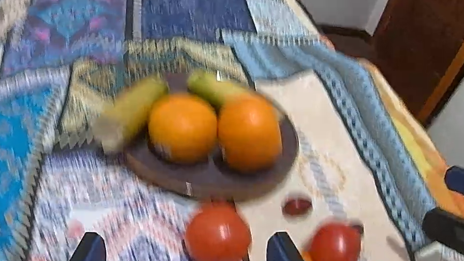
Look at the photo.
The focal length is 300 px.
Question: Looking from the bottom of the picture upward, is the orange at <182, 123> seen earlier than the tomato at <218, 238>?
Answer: no

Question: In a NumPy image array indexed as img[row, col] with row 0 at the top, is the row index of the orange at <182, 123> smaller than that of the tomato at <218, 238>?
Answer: yes

